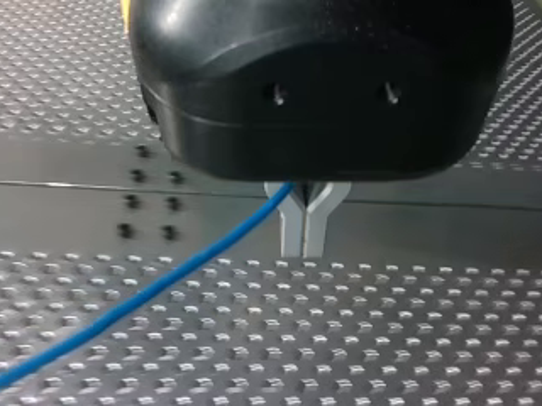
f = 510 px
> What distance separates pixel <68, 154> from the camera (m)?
0.411 metres
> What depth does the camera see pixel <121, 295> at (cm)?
32.1 centimetres
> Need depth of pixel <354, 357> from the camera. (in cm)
31.0 centimetres
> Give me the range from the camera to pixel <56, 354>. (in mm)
280 millimetres
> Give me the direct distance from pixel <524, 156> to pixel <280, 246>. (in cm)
27.3 centimetres
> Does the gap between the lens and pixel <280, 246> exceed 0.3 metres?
Yes
